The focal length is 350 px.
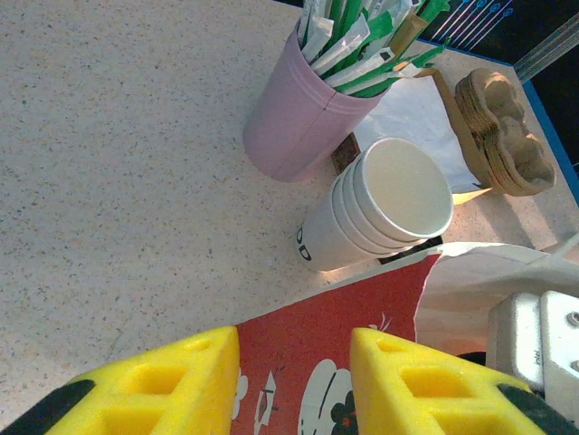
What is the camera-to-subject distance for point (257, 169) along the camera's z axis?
1.373 ft

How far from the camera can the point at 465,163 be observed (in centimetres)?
52.3

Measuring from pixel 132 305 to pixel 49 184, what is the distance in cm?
13.8

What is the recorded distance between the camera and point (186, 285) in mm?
337

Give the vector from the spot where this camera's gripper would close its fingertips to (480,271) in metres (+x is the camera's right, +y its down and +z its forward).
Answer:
(0.078, -0.012, 0.051)

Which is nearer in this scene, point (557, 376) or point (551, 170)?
point (557, 376)

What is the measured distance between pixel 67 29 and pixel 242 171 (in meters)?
0.251

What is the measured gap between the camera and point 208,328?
331 millimetres

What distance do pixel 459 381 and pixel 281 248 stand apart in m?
0.329

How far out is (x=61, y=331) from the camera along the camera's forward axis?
28.5 cm

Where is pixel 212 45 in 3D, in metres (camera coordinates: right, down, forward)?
(-0.102, -0.227, 0.464)

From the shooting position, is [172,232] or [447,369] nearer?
[447,369]

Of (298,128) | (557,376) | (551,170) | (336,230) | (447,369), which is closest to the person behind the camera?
(447,369)

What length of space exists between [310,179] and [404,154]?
16.0cm

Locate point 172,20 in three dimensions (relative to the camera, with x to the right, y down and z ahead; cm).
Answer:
(-15.2, -25.5, 45.4)

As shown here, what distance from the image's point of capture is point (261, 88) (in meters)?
0.469

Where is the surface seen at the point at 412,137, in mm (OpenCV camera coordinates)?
(175, -114, 501)

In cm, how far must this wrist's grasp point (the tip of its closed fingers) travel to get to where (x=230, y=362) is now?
1.8

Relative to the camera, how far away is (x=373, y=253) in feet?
0.981

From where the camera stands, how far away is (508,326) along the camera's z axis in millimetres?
144

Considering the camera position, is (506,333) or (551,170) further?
(551,170)

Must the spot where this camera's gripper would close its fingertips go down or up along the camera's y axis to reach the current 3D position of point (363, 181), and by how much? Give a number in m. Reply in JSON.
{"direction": "up", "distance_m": 0.060}

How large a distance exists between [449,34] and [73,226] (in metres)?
0.748

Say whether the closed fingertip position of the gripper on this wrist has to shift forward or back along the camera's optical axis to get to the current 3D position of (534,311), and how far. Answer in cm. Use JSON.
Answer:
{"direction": "forward", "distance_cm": 5.0}

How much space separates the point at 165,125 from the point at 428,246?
342mm

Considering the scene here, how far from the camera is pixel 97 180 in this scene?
0.341 m

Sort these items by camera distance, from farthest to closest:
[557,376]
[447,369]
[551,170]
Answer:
1. [551,170]
2. [557,376]
3. [447,369]
